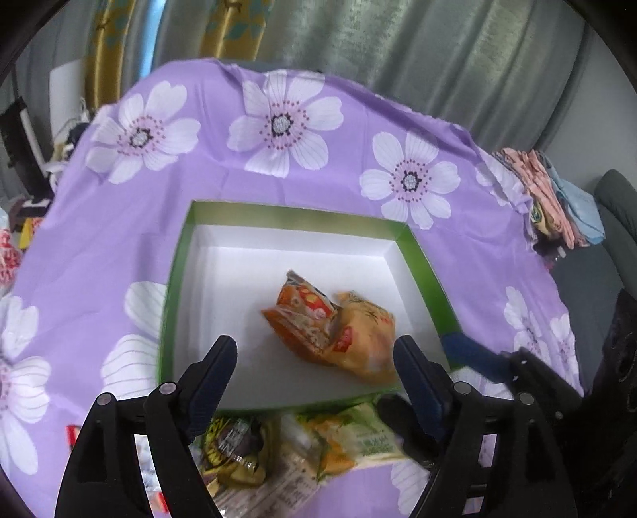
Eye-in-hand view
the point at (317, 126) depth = 40.9 cm
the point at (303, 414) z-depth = 18.5 cm
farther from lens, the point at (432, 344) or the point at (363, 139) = the point at (363, 139)
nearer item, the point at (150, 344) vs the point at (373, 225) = the point at (150, 344)
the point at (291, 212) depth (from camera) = 26.1 cm
